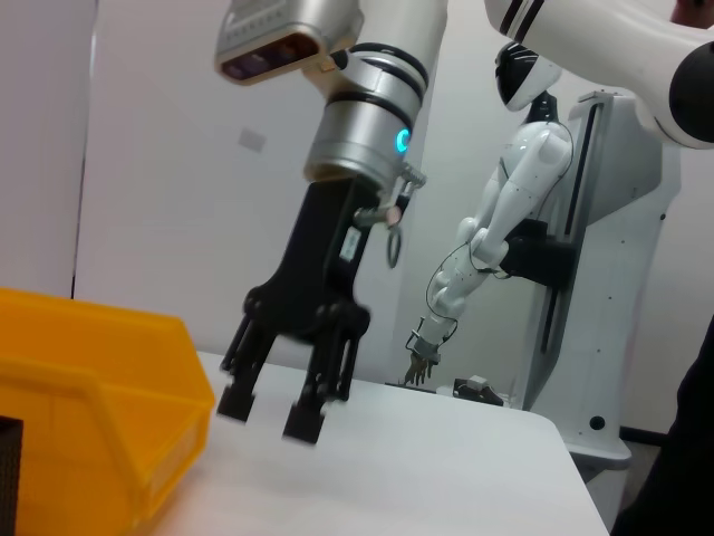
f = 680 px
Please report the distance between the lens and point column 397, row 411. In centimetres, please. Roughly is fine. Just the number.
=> 73
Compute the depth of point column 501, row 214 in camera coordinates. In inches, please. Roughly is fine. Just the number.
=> 74
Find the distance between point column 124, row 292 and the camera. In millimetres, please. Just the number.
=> 847
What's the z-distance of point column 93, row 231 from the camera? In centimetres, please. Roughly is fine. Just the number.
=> 83
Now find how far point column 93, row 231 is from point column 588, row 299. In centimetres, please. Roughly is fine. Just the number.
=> 155
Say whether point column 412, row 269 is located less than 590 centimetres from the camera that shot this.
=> Yes
